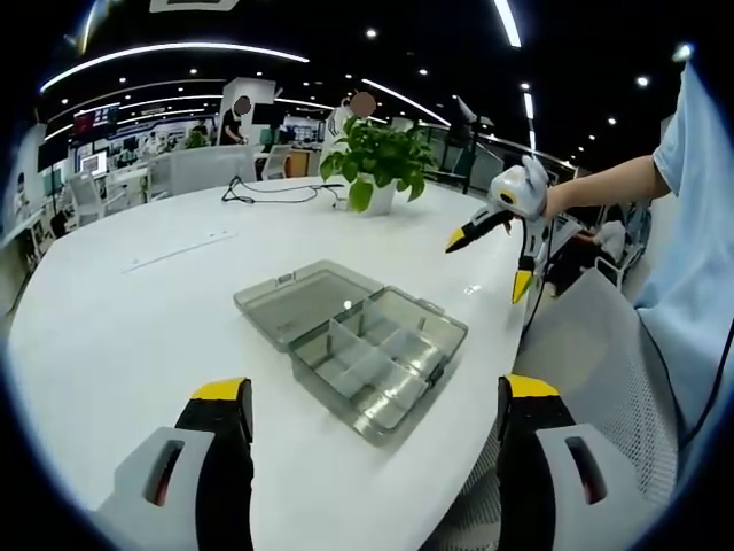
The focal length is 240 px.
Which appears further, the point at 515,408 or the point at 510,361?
the point at 510,361

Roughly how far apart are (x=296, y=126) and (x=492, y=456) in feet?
18.626

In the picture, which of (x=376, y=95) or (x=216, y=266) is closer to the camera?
(x=216, y=266)

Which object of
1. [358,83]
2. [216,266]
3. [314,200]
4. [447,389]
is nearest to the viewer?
[447,389]

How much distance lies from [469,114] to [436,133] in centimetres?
330.8

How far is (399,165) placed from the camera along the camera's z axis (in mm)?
650

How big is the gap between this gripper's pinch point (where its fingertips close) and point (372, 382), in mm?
128

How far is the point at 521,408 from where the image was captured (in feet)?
0.232

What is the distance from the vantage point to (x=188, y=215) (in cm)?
55.5

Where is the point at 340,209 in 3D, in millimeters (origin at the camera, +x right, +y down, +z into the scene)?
(-108, -208, 760)

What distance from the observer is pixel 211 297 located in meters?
0.292

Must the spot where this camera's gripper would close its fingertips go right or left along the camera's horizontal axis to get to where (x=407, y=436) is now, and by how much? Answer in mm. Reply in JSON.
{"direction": "right", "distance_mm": 28}

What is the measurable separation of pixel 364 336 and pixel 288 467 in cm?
17.9

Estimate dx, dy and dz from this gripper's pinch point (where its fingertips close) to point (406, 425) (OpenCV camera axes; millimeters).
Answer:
(27, 82, 77)

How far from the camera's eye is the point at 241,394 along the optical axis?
0.270 ft

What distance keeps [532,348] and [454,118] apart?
84.09 inches

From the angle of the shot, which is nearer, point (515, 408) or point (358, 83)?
point (515, 408)

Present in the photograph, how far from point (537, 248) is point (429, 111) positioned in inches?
221.92

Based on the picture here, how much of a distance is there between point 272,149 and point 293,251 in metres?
2.653

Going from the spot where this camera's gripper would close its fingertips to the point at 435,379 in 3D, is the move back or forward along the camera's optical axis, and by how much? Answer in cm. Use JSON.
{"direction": "forward", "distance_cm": 8.3}

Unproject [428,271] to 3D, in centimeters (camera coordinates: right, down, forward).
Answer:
(11.0, -0.5, 47.5)

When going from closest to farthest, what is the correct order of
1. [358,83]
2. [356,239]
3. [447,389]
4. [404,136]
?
[447,389] < [356,239] < [404,136] < [358,83]

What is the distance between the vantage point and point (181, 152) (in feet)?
2.399

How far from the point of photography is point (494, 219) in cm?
34.8

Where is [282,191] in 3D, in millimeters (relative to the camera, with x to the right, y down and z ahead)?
(-365, -333, 889)

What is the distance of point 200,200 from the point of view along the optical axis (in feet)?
2.277

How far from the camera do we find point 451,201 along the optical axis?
52.56 inches
